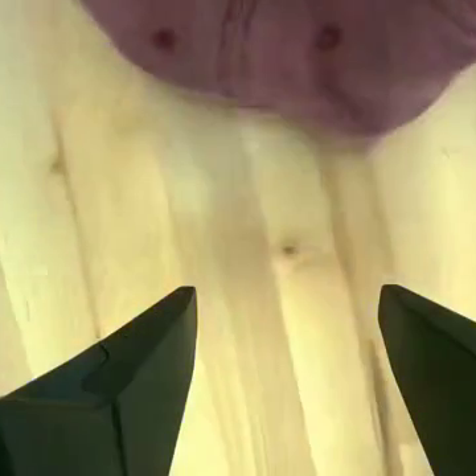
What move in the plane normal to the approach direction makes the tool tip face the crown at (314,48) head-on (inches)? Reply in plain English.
The gripper is lined up with the crown at (314,48) once it moves 0.6 inches right and 2.7 inches up.

